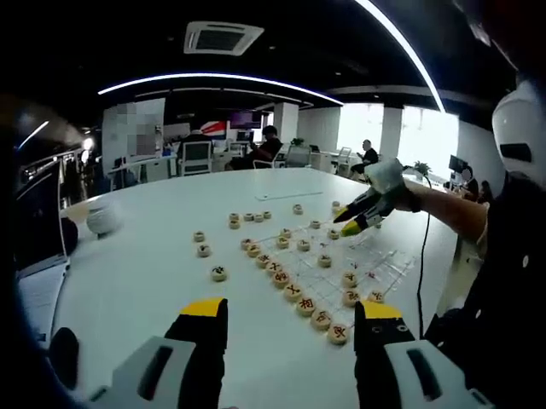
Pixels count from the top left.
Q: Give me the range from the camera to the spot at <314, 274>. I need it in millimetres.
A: 289 millimetres
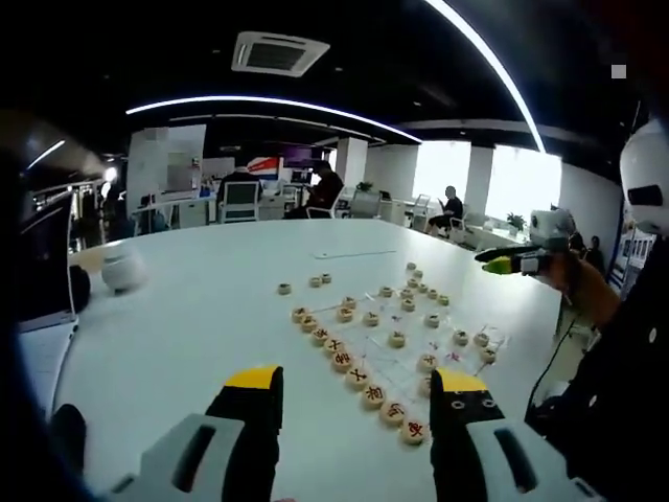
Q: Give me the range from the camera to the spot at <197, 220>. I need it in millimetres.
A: 2424 millimetres
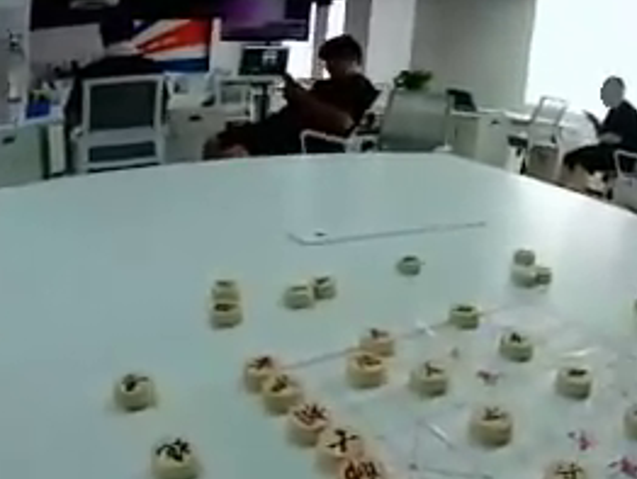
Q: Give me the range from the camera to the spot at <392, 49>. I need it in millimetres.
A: 6080 millimetres
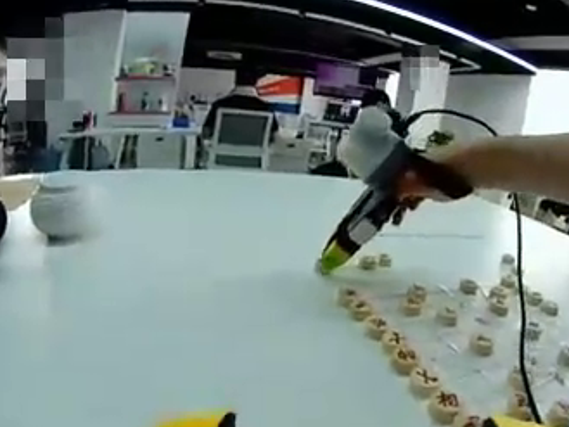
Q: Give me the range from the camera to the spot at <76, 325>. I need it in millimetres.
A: 297 millimetres
